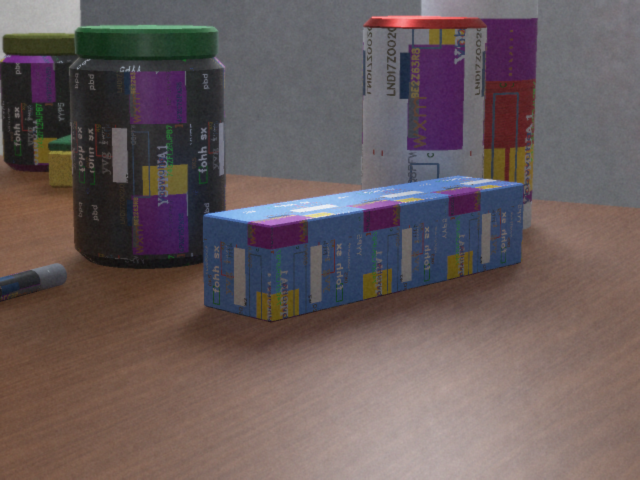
Q1. Which is farther from the spot the photo was taken from, the can at (422, 99) or the box at (358, 245)?
A1. can

Q2. Could you tell me how far apart the point at (289, 269) and the box at (358, 245) really are? Give it in centimetres. Roughly is fine. Just the number.
A2. 4

Q3. From the camera's point of view, which is nearer: the point at (501, 454) or the jar at (35, 96)?
A3. point at (501, 454)

Q4. Compare the depth of the point at (303, 317) and the point at (257, 201). Which is farther?
A4. point at (257, 201)

Q5. In the actual world, the can at (422, 99) is how far from the point at (257, 201)? Give it in centimetres. Roughly is fine. Just the number.
A5. 22

Q6. From the viewpoint of this shot, is the point at (142, 13) under 210 cm away? Write 1 for yes and 0 for no.
A6. 1

